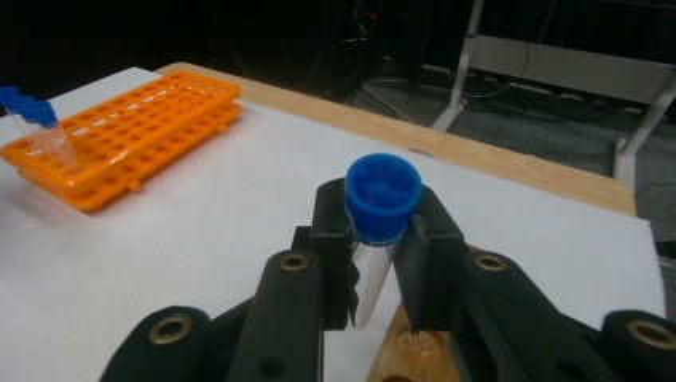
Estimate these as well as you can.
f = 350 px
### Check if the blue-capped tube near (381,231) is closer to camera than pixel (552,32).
yes

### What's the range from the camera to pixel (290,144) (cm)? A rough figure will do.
Looks like 45 cm.

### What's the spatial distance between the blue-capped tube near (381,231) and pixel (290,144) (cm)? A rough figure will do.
My estimate is 38 cm.

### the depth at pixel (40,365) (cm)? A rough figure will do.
About 24 cm.

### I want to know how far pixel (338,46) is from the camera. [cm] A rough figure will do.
Close to 165 cm.

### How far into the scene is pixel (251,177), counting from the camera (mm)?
Maybe 397 mm.

